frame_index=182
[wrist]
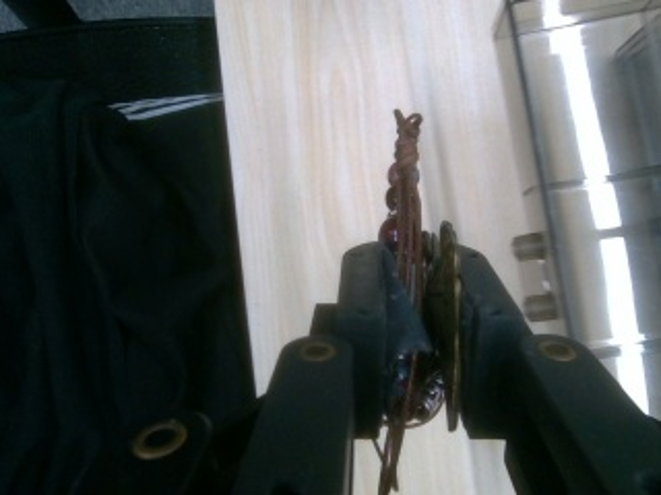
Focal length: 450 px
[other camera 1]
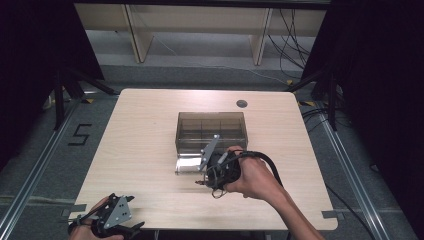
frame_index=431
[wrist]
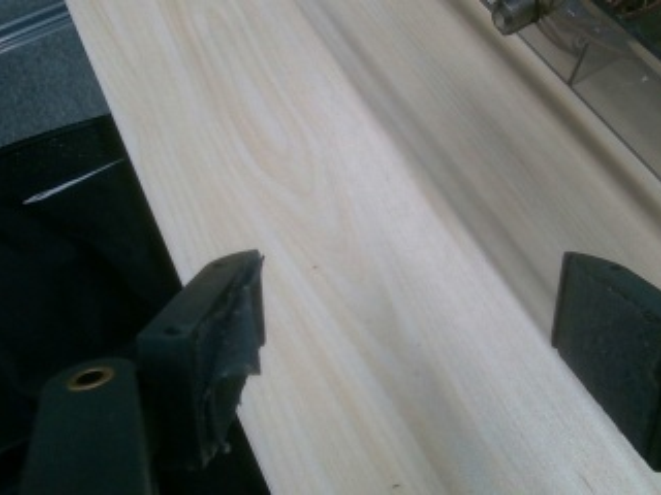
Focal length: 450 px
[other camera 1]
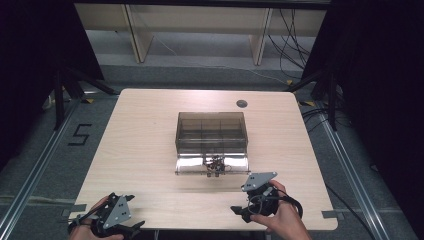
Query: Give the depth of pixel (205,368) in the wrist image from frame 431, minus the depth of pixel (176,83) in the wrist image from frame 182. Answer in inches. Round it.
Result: -13 inches
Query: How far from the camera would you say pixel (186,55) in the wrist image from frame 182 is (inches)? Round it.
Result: About 17 inches
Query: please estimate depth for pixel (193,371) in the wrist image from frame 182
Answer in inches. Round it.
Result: About 13 inches
